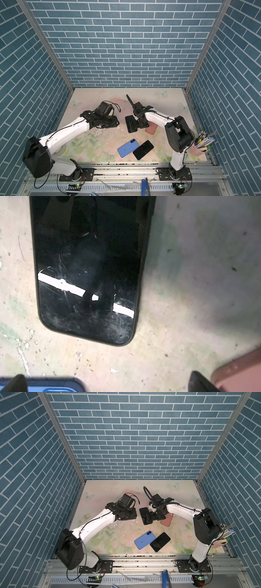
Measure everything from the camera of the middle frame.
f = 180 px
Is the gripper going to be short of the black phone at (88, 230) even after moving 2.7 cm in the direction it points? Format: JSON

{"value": true}

